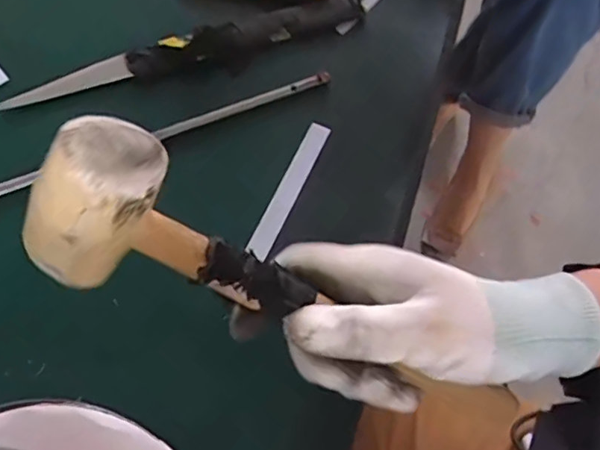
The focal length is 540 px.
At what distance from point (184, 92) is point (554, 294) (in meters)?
0.273

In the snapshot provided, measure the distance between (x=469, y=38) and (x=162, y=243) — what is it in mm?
938

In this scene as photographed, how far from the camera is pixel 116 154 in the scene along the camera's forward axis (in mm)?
203

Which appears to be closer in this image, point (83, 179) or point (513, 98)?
point (83, 179)

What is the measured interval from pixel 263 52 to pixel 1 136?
0.619 feet

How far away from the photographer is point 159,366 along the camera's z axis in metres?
0.324

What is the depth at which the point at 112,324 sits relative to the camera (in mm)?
327

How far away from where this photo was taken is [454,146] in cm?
143.1

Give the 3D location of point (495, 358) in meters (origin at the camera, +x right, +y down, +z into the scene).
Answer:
(0.087, 0.059, 0.240)

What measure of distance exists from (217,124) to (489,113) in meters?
0.636

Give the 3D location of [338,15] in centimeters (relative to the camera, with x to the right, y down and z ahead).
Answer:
(3.0, -16.1, 41.5)

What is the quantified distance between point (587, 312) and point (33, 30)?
0.422 m

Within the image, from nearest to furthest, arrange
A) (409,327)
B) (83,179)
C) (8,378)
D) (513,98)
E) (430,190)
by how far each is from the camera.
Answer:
(83,179)
(409,327)
(8,378)
(513,98)
(430,190)

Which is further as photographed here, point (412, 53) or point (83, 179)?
point (412, 53)

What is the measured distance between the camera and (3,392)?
0.320m

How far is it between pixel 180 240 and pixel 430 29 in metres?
0.281

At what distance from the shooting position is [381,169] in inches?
14.90

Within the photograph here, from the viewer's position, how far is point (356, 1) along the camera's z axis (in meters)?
0.416

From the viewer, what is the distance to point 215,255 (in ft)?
0.780

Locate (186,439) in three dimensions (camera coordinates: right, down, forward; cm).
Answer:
(-6.6, 12.5, 32.0)

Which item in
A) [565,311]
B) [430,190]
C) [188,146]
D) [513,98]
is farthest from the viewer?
[430,190]

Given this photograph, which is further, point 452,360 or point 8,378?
point 8,378

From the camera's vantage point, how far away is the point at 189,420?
321 mm
